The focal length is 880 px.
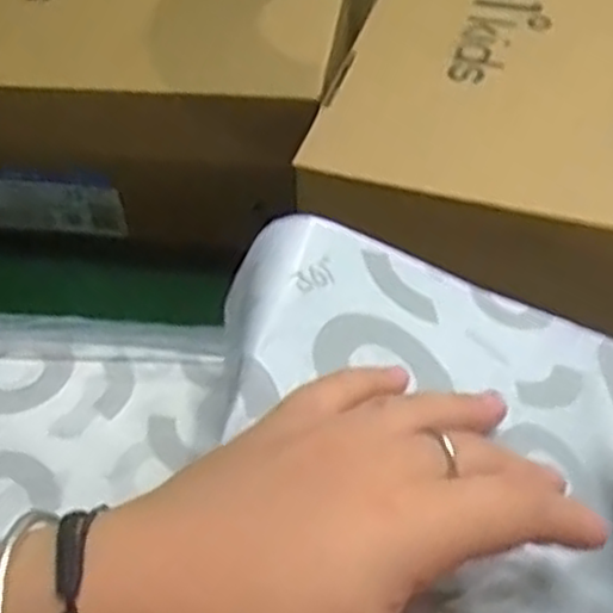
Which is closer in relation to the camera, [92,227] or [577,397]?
[577,397]

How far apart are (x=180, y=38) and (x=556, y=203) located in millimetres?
217

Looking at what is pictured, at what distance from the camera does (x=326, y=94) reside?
418 millimetres

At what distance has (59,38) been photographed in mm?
462

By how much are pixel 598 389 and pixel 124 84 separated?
272 millimetres

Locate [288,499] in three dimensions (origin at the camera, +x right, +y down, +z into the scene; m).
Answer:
(-0.004, 0.045, 0.208)

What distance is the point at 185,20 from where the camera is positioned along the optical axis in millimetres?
472

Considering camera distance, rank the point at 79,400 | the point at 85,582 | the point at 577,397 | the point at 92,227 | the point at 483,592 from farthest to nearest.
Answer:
the point at 92,227 > the point at 79,400 > the point at 577,397 > the point at 483,592 > the point at 85,582

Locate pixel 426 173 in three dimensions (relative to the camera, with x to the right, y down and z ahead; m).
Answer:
(0.052, -0.058, 0.386)

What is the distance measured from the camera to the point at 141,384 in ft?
1.22

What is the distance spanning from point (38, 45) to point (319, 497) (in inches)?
13.46

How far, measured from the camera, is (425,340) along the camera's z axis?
310mm

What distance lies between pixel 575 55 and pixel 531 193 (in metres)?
0.10

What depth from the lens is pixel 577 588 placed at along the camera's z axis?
0.26 metres

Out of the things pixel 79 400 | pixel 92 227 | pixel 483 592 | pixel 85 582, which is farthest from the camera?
pixel 92 227

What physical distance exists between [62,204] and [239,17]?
0.15 metres

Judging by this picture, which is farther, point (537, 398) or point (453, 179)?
point (453, 179)

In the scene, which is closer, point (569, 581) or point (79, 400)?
point (569, 581)

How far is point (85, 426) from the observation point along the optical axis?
357 mm

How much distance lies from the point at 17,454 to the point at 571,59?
313 mm

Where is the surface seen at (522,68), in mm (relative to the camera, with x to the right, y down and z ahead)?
(104, -115, 427)

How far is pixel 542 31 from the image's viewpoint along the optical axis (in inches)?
17.53

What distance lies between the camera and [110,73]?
1.471ft
